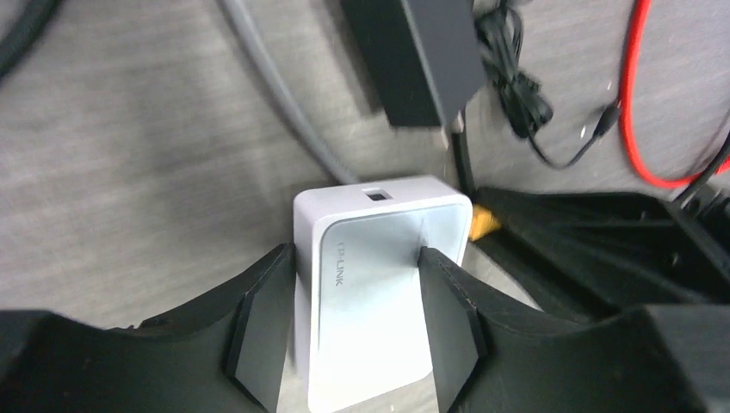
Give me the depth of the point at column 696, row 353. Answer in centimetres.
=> 3.2
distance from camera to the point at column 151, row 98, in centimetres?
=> 11.2
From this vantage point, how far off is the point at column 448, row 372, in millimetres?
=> 92
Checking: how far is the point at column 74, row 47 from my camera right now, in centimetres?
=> 10.0
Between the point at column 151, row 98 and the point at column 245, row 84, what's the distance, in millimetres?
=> 29
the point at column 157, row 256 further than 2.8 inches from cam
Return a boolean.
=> True
